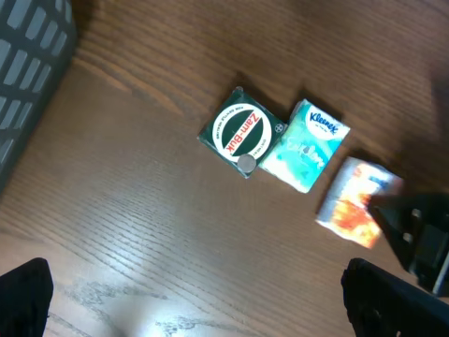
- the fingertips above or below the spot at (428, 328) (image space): above
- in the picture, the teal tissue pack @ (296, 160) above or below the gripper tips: above
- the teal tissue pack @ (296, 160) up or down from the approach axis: down
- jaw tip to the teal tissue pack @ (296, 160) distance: 21.3 centimetres
